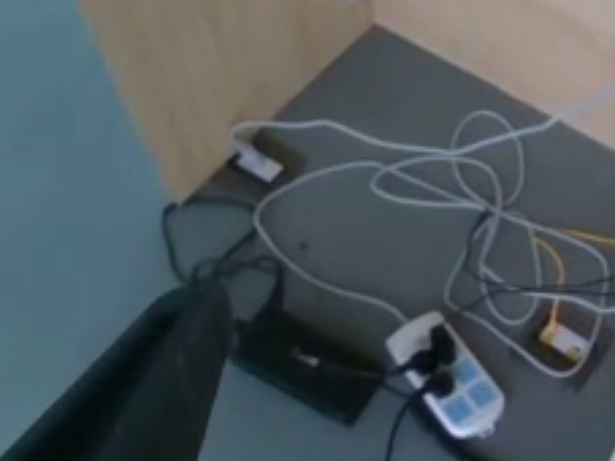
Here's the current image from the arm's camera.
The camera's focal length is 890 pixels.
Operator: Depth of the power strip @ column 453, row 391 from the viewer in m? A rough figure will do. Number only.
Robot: 1.0
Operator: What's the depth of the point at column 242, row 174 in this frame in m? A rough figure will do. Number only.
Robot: 1.2
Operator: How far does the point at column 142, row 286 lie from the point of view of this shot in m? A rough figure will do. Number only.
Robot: 1.2
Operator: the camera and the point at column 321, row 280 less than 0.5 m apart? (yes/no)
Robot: no
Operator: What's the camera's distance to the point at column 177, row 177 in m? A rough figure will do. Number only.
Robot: 1.2
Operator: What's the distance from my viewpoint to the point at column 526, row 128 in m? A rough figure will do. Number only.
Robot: 1.2
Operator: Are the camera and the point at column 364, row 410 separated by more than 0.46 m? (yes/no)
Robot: yes
